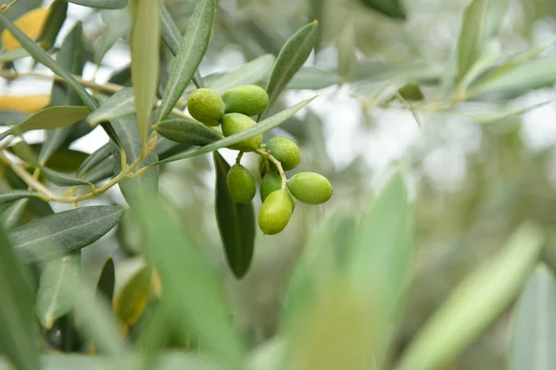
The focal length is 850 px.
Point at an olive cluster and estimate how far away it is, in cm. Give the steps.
Pixel: (269, 157)
Edges: (209, 89), (295, 205)
Apparent size = √((295 − 209)² + (205 − 89)²) = 144 px
Actual size ≈ 5.9 cm
Depth = focal length × actual size / apparent size = 850 × 5.9 / 144 = 34.8 cm
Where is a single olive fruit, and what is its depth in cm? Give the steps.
Pixel: (246, 100)
Edges: (222, 99), (268, 100)
Apparent size = √((268 − 222)² + (100 − 99)²) = 46 px
Actual size ≈ 1.9 cm
Depth = focal length × actual size / apparent size = 850 × 1.9 / 46 = 35.1 cm
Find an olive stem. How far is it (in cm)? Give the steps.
Pixel: (275, 164)
Edges: (260, 149), (286, 185)
Apparent size = √((286 − 260)² + (185 − 149)²) = 44 px
Actual size ≈ 1.8 cm
Depth = focal length × actual size / apparent size = 850 × 1.8 / 44 = 34.8 cm
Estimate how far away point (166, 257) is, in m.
0.23
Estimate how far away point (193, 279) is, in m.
0.23
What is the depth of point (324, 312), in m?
0.21
